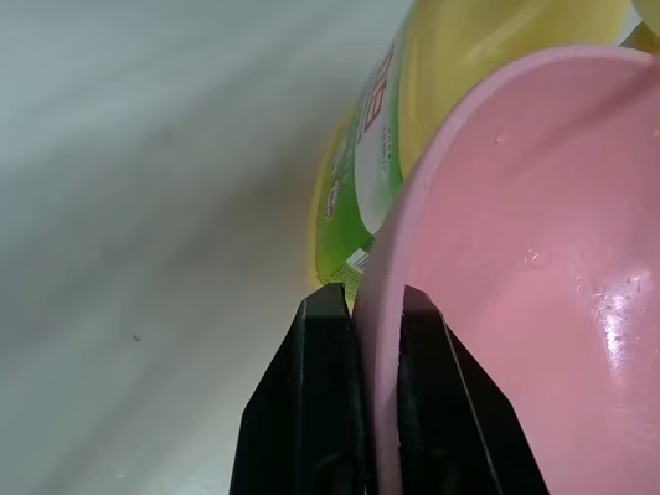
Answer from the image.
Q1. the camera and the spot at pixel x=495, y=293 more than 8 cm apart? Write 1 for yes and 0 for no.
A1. 1

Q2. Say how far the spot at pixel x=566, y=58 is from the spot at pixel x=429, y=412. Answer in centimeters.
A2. Estimated: 7.4 cm.

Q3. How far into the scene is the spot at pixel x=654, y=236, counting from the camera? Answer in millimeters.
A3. The depth is 143 mm.

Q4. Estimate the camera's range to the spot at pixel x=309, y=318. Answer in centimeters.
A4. The depth is 7.2 cm.

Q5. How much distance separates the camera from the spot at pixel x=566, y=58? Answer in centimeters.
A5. 9.3 cm or so.

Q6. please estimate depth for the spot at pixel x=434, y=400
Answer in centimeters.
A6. I'd say 6.2 cm.

